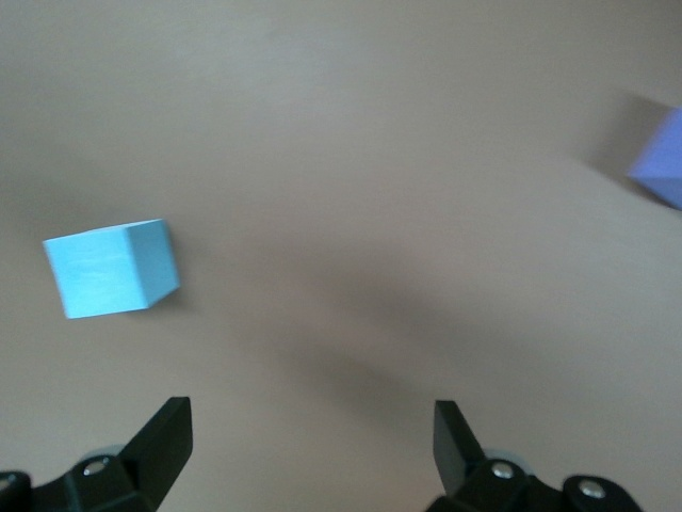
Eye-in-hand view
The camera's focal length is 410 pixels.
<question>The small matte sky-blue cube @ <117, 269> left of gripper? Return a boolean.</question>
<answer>true</answer>
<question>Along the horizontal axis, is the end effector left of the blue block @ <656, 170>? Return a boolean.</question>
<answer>true</answer>
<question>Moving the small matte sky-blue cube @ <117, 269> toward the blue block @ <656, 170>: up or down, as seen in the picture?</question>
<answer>up</answer>
